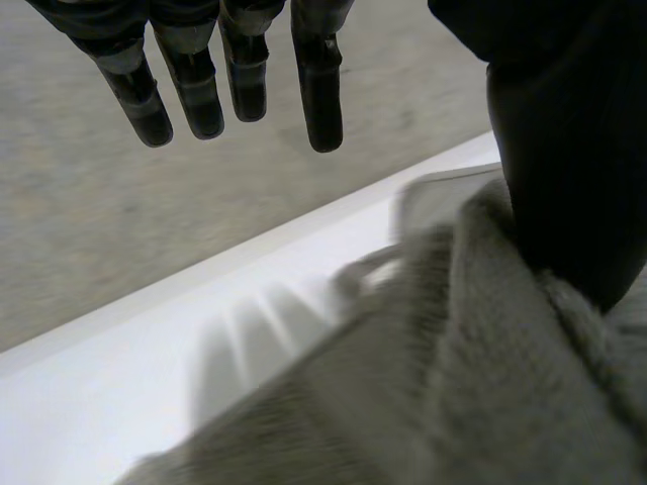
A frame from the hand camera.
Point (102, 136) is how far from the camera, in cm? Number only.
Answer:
48.2
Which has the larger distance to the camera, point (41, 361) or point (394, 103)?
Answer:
point (394, 103)
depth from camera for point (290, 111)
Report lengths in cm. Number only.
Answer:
55.5
